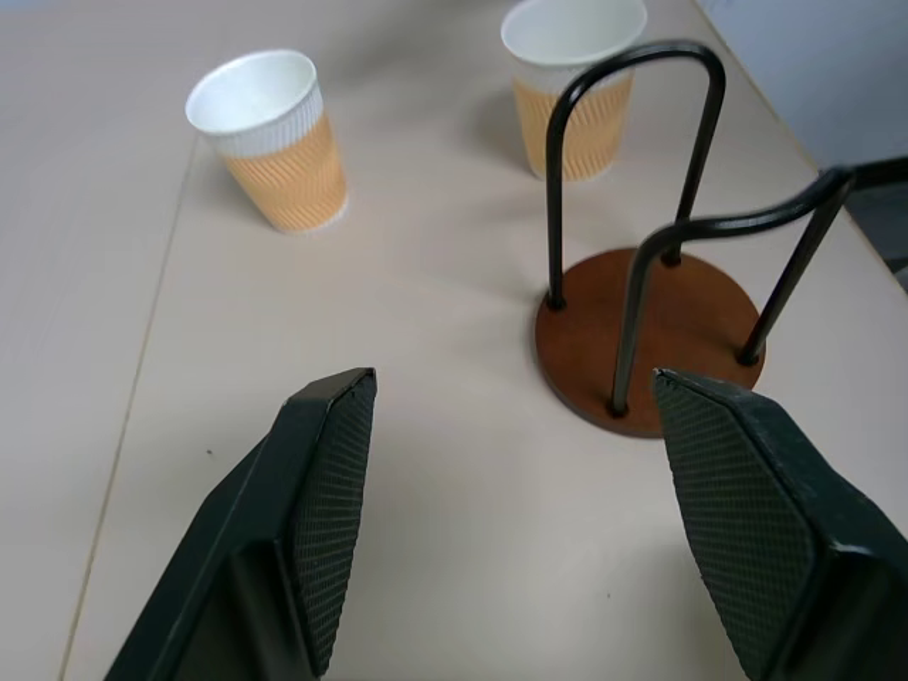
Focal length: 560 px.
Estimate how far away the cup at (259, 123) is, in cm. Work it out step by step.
Physical span ≈ 10.4 cm
Opposite edges: (241, 57), (289, 231)
Apparent span = √((289 − 241)² + (231 − 57)²) = 180 px
Distance = focal length × physical span ÷ apparent span = 560 × 10.4 ÷ 180 = 32.4 cm
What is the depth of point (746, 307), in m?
0.262
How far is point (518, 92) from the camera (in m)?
0.292
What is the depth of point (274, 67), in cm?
32.2
